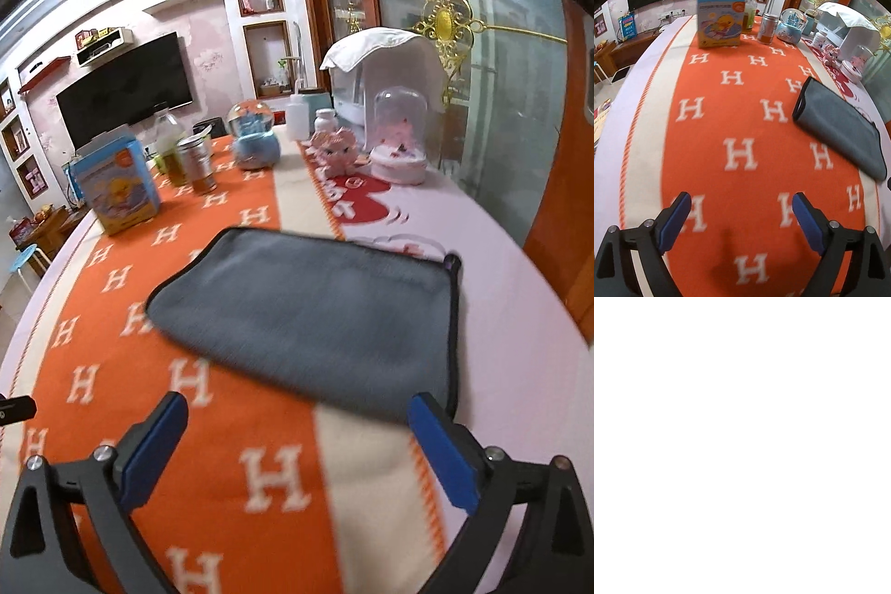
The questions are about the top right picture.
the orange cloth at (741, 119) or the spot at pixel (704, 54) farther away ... spot at pixel (704, 54)
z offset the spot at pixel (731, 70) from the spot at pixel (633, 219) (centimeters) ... 14.5
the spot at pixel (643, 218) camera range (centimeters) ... 15.1
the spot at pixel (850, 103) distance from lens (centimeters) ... 33.0
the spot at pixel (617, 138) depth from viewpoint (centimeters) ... 19.1
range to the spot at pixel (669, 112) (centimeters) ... 22.6
